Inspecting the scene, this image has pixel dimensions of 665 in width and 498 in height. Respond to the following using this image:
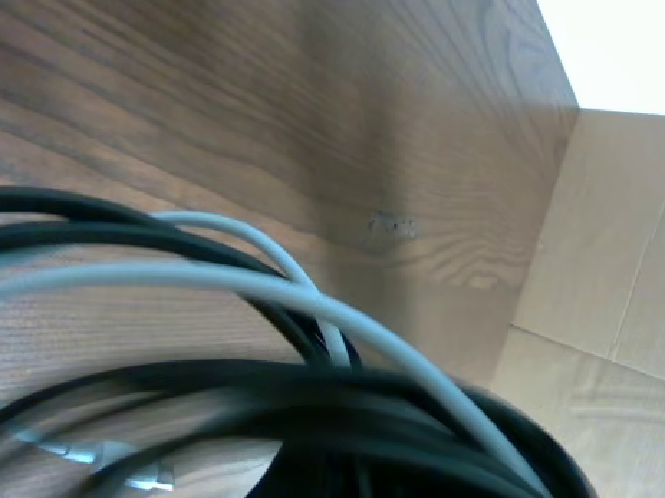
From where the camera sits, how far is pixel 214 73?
24.6 cm

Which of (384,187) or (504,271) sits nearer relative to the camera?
(384,187)

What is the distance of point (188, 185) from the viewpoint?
9.95 inches

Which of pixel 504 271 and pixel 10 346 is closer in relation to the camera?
pixel 10 346

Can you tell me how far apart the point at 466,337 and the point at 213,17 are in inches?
21.55

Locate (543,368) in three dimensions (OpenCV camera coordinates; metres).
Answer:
(0.370, 0.208, 0.791)

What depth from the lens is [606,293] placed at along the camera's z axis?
0.743 metres

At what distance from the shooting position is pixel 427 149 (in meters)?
0.432

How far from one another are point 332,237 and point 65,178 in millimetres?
192

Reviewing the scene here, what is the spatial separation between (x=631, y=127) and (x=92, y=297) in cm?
84.2

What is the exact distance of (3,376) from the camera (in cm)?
20.9

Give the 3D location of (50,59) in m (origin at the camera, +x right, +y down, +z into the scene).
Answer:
(-0.111, -0.075, 0.190)

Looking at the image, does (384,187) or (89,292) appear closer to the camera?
(89,292)

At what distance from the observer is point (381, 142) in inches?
14.74

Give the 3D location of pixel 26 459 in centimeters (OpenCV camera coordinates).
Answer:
(-14.3, 9.9, 22.6)

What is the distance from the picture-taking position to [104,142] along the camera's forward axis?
21.4 cm

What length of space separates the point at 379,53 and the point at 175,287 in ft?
0.721

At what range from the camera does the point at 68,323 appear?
8.83 inches

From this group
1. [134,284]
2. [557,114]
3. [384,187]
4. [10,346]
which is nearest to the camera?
[10,346]

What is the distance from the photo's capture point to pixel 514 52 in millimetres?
524

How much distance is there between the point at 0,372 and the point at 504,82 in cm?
52.7

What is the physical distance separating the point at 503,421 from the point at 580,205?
0.823 meters

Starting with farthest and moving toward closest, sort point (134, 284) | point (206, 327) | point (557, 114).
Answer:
point (557, 114) > point (206, 327) > point (134, 284)
